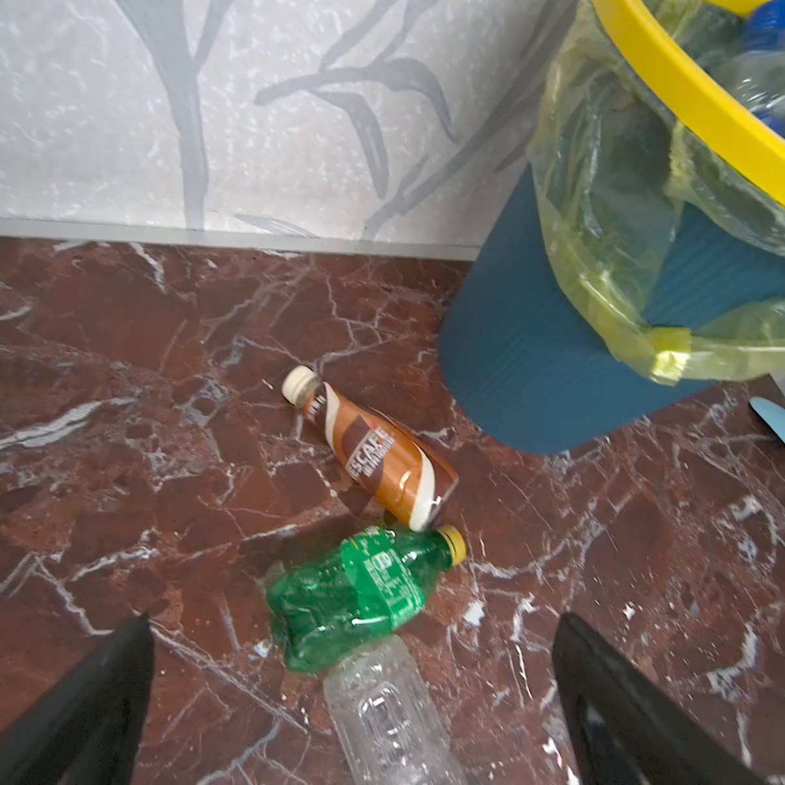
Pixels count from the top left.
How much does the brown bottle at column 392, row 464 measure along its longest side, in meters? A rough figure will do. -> The length of the brown bottle at column 392, row 464 is about 0.16 meters.
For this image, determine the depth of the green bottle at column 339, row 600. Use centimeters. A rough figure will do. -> Measured from the camera, the green bottle at column 339, row 600 is 30 centimeters away.
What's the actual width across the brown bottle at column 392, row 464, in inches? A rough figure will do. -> Width-wise, the brown bottle at column 392, row 464 comes in at 2 inches.
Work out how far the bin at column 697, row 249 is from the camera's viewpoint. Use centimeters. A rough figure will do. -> The bin at column 697, row 249 lies at roughly 23 centimeters from the camera.
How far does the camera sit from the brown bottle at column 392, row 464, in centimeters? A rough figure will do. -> The range from the camera to the brown bottle at column 392, row 464 is 34 centimeters.
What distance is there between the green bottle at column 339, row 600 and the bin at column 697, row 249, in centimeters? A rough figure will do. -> A string stretched from the green bottle at column 339, row 600 to the bin at column 697, row 249 would measure 29 centimeters.
